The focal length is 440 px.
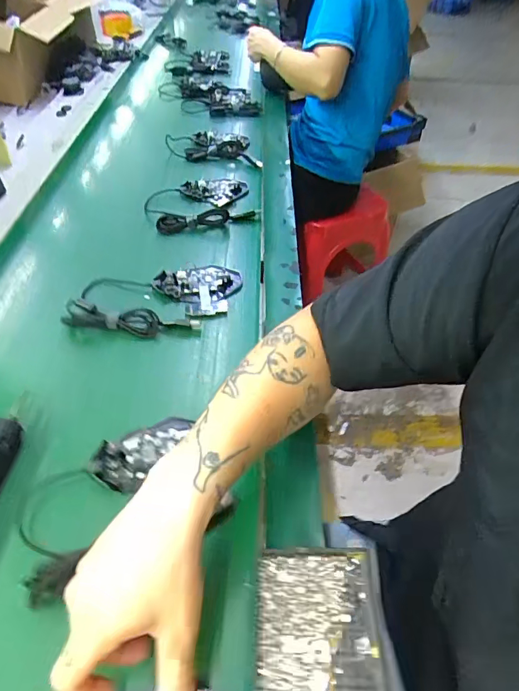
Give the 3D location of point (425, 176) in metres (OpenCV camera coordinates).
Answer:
(0.906, -0.921, 2.415)

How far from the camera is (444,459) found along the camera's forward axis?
1.294 meters

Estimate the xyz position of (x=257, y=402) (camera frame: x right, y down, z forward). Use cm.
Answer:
(-0.2, 4.4, 34.5)

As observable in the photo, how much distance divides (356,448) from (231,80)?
1.129m

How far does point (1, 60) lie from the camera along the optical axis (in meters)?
1.057

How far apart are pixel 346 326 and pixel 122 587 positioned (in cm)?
23.7

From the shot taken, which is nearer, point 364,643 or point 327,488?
point 364,643

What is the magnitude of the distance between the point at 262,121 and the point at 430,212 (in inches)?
52.27

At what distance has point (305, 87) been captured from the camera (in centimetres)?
110.5

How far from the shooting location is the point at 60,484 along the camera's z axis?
40.4cm

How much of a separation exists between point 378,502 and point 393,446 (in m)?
0.206

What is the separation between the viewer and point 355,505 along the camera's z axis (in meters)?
1.172

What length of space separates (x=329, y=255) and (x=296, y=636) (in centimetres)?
120.2

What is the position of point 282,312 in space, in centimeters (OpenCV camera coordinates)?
(3.0, -4.4, 59.0)

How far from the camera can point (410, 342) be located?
30.1cm

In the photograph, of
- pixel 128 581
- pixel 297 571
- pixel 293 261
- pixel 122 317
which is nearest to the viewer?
pixel 128 581

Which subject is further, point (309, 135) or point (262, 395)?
point (309, 135)

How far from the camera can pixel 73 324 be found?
563 millimetres

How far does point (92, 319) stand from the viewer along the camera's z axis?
0.557 metres

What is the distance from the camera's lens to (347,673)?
30.8 cm

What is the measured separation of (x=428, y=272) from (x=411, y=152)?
6.729ft

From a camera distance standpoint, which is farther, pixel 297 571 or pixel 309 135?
pixel 309 135

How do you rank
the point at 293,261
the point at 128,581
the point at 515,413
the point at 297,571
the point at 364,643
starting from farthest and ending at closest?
the point at 293,261 → the point at 297,571 → the point at 364,643 → the point at 128,581 → the point at 515,413
